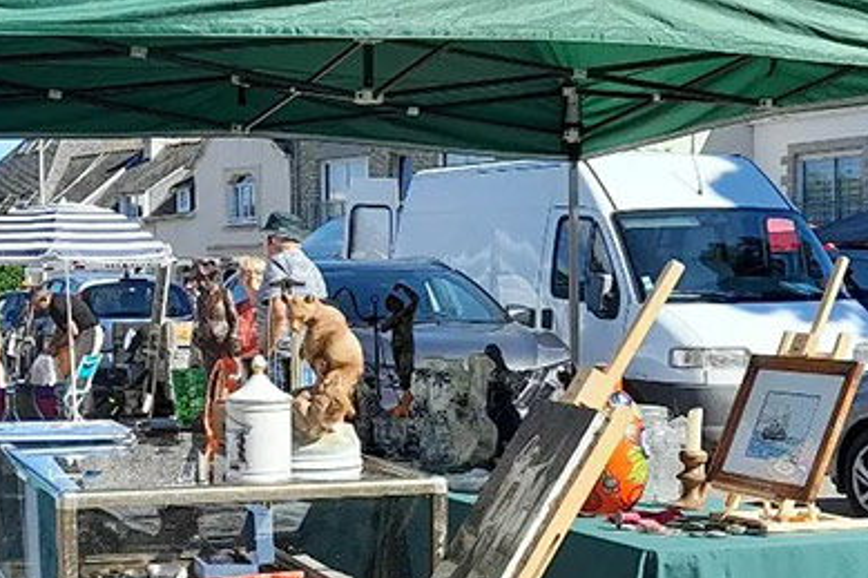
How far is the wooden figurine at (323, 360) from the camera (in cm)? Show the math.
Edge pixels: (306, 297), (314, 442)
Physical size: about 38.3 cm
Size in pixels = sqrt((314 - 306)^2 + (442 - 297)^2) = 145 px
Focal length: about 1580 px
Depth = focal length * physical size / size in pixels = 1580 * 38.3 / 145 = 417.3 cm
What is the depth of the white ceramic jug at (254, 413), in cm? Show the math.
Edge pixels: (256, 359), (259, 484)
Physical size: about 27.2 cm
Size in pixels = sqrt((259 - 256)^2 + (484 - 359)^2) = 125 px
Depth = focal length * physical size / size in pixels = 1580 * 27.2 / 125 = 343.8 cm
